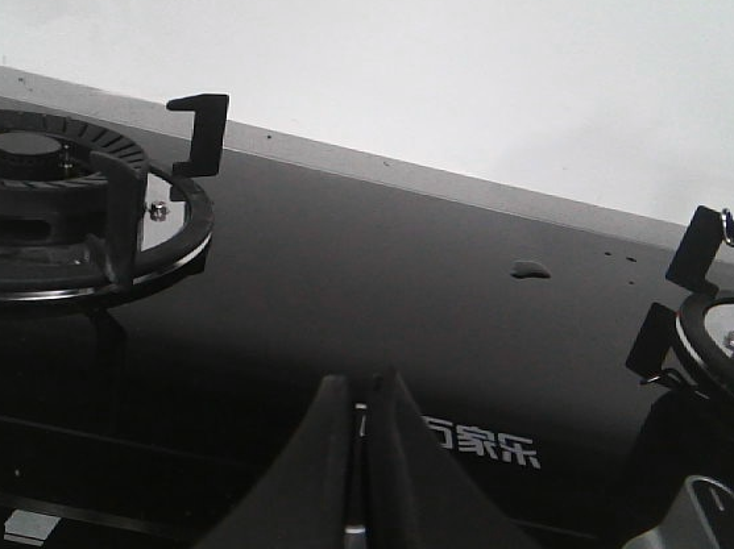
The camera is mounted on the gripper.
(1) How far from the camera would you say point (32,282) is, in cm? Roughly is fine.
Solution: about 25 centimeters
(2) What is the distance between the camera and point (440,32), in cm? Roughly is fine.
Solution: about 51 centimeters
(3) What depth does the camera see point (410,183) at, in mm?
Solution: about 502 millimeters
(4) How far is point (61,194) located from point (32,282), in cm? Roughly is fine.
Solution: about 4 centimeters
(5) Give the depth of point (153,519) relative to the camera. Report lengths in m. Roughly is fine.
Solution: about 0.18 meters
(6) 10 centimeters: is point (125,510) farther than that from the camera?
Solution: yes
